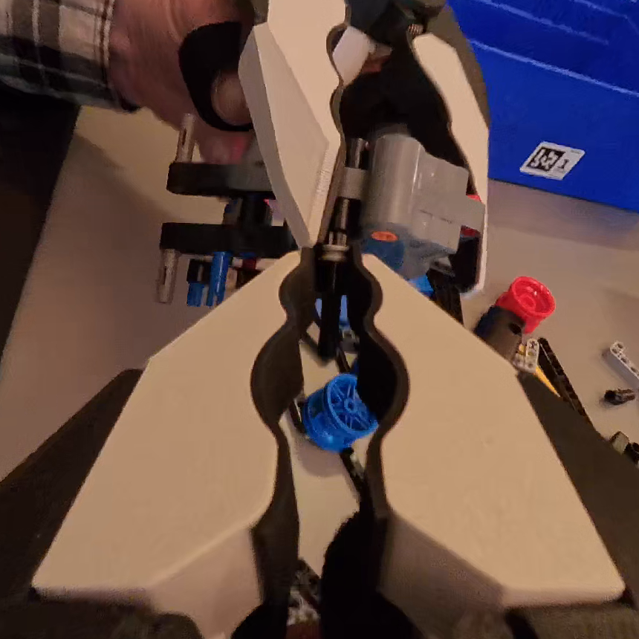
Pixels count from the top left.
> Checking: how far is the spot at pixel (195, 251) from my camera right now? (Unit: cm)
~17.1 centimeters.
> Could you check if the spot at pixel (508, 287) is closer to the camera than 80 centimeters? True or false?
True.
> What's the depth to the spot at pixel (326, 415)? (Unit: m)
~0.267 meters.
